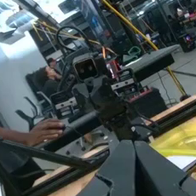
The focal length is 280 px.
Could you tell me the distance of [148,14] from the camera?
536.7 cm

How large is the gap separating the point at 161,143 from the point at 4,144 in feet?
1.350

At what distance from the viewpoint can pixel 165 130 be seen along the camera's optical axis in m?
0.747

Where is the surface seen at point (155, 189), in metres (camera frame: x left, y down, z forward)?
(-0.015, 0.024, 0.072)

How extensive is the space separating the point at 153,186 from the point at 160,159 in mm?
13

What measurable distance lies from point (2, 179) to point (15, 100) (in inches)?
198.52

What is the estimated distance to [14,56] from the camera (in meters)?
5.431

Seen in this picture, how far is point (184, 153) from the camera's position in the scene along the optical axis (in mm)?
518

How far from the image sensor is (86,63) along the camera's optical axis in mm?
592

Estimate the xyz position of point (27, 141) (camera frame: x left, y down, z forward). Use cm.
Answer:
(20.5, 12.9, 81.9)

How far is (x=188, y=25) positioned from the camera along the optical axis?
225.02 inches

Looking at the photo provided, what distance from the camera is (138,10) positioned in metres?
5.347

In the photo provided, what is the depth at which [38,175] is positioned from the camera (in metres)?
0.918

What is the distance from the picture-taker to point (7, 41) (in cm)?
531.2

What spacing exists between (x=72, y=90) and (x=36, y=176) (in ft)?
1.545

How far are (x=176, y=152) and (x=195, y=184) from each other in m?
0.528

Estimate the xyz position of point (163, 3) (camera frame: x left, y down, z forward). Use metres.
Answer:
(-1.269, -1.824, 5.363)
